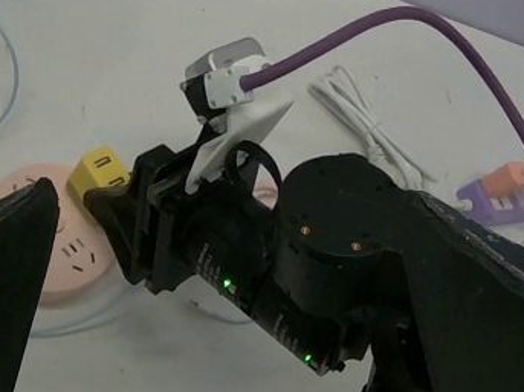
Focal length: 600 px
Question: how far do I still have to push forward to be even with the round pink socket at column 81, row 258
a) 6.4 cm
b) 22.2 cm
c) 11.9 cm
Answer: c

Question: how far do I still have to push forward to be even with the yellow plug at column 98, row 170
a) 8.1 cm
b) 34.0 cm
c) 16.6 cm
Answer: c

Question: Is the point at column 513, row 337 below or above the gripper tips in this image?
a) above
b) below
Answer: b

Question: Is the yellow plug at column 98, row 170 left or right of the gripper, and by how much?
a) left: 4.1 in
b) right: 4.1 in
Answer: a

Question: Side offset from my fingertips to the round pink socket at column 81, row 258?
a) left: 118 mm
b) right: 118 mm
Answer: a

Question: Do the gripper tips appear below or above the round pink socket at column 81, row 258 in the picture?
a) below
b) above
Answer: b

